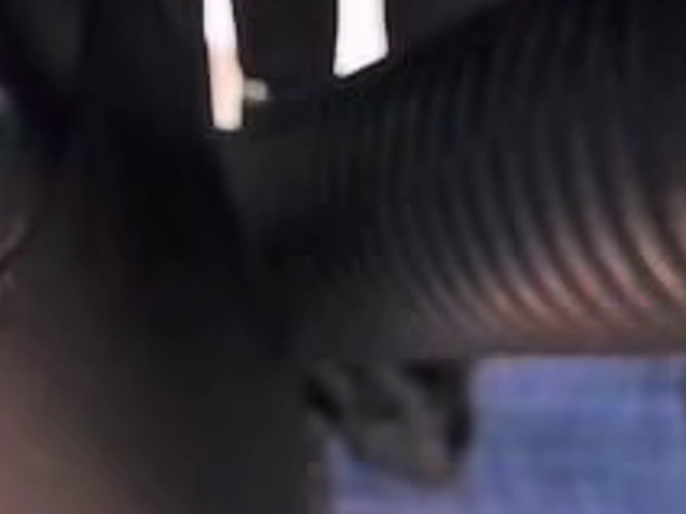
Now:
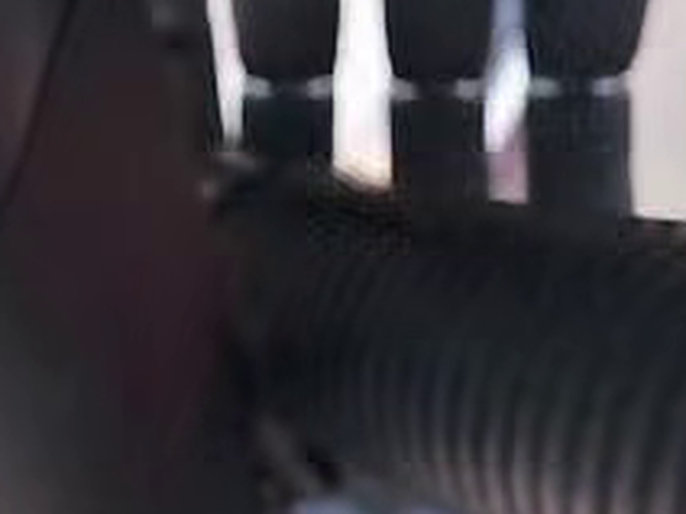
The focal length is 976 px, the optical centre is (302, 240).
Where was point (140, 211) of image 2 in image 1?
moved
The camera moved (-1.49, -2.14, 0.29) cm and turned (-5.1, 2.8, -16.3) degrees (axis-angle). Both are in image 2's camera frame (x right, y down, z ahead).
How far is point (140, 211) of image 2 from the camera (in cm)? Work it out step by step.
Match in image 1: it moved, so can't triangulate
Depth ≈ 7.1 cm
